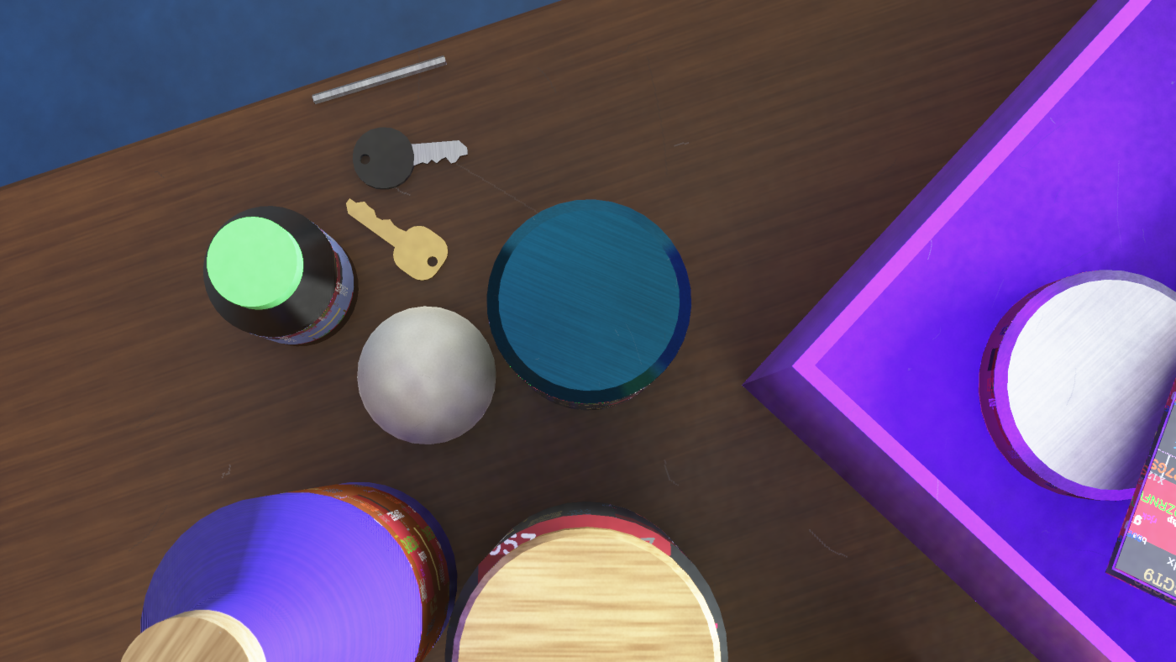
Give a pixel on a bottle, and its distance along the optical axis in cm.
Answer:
(280, 277), 59.9 cm

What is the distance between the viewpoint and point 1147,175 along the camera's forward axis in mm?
700

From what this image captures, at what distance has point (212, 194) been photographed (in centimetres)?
70.2

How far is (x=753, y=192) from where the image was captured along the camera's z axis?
27.66 inches

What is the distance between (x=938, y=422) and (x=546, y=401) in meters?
0.151

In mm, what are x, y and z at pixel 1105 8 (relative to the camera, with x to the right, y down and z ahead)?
(175, -109, 609)

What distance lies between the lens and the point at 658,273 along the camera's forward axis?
57.8 centimetres

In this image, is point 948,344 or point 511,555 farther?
point 948,344

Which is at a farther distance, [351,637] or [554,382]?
[554,382]

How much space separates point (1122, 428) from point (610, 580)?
0.742 ft

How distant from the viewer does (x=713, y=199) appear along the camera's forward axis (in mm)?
702

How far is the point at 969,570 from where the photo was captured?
0.615 meters

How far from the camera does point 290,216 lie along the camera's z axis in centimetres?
62.6

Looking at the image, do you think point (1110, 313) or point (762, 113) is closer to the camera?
point (1110, 313)

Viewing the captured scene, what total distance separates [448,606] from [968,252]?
0.791 feet

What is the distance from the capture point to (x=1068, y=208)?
0.699 m

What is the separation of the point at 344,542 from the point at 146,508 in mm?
223

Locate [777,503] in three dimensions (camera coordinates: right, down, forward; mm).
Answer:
(73, 66, 695)
